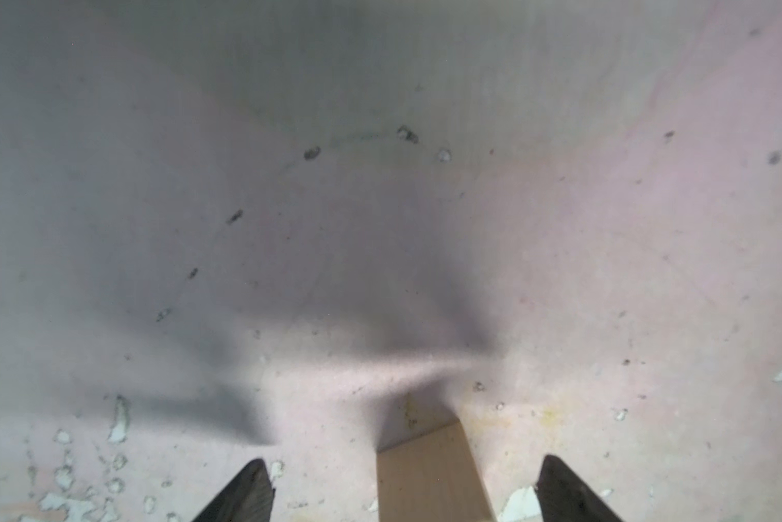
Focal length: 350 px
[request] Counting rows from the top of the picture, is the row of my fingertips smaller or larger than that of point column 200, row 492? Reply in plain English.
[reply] The row number is smaller for the fingertips.
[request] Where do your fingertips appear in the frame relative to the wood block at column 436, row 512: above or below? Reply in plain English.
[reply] In the frame, the fingertips are above the wood block at column 436, row 512.
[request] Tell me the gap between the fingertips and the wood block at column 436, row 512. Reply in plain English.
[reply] Measured at the fingertips, my distance to the wood block at column 436, row 512 is 1.4 cm.
